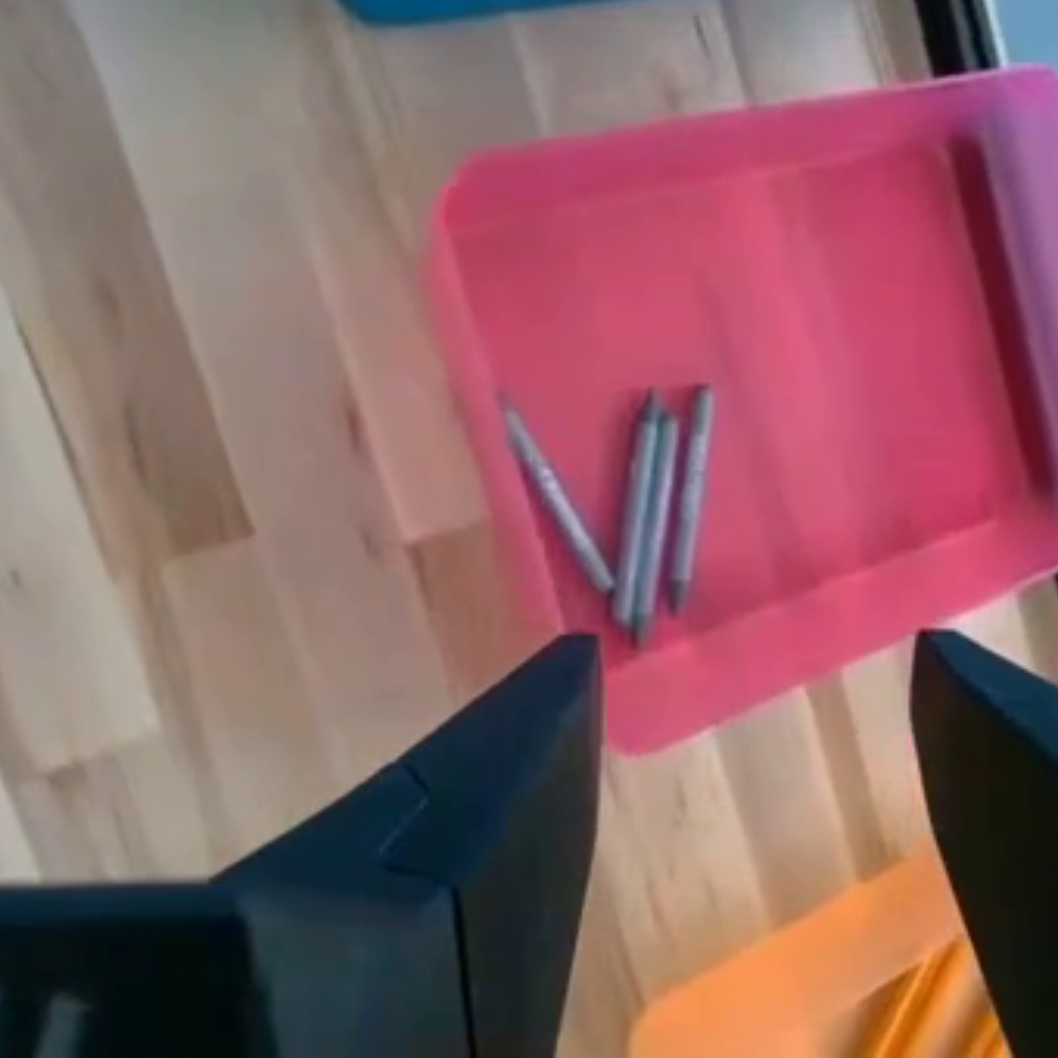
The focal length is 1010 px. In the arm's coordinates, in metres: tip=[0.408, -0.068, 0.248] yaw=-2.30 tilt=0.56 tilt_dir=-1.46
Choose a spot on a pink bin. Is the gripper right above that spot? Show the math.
Pink bin: pixel (813, 281)
Spot straight below the gripper: (417, 582)
Error right in the picture ≈ 0.157 m
Error up in the picture ≈ 0.121 m
Picture right, in the arm's axes = (cos(yaw), sin(yaw)) = (cos(-2.30), sin(-2.30)) = (-0.666, -0.746)
Picture up, in the arm's axes = (-sin(yaw), cos(yaw)) = (0.746, -0.666)
Move = error right · picture right + error up · picture up = 0.157 · (-0.666, -0.746) + 0.121 · (0.746, -0.666) = (-0.014, -0.198) m
New position = tip + move = (0.408, -0.068) + (-0.014, -0.198) = (0.394, -0.266) m
Distance to move = √((-0.014)² + (-0.198)²) = 0.198 m
Lined up (within 0.02 m)? 0.198 ≥ 0.02, so no
